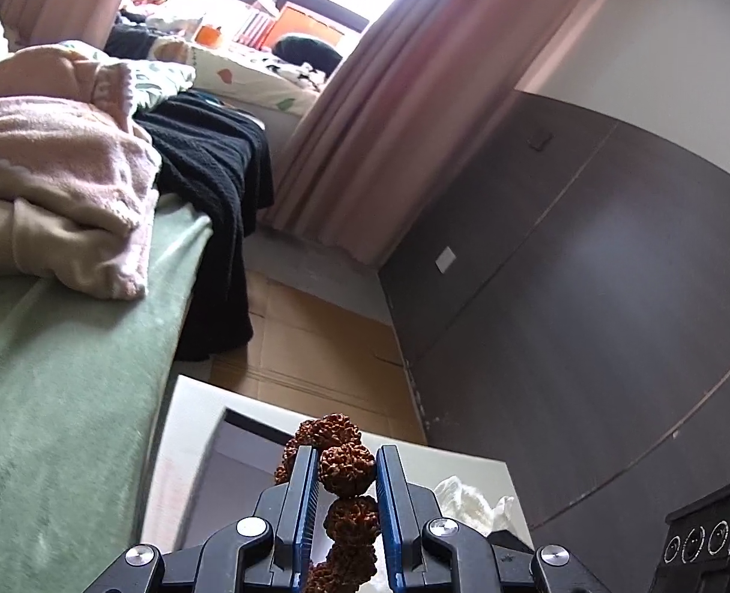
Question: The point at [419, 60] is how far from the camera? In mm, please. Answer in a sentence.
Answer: The camera is separated from the point at [419, 60] by 1265 millimeters.

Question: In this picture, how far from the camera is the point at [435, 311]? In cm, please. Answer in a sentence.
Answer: In camera coordinates, the point at [435, 311] has a depth of 135.4 centimeters.

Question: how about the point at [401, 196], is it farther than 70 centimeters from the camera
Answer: Yes

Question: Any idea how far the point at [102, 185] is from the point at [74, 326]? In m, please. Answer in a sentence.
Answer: The 3D distance between the point at [102, 185] and the point at [74, 326] comes to 0.161 meters.

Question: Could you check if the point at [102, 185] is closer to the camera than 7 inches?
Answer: No

